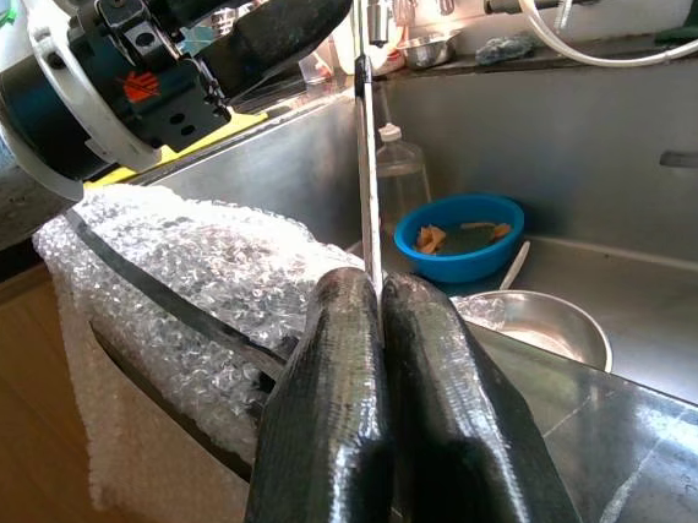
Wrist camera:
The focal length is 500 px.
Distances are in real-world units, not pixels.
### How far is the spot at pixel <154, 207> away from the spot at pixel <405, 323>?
352 mm

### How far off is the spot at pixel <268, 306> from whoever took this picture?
212 mm

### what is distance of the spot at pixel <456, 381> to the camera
63 mm

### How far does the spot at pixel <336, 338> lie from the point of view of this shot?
67 mm

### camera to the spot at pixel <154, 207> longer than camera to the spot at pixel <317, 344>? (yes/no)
yes

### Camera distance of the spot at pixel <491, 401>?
61 mm

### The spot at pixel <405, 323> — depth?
75 mm

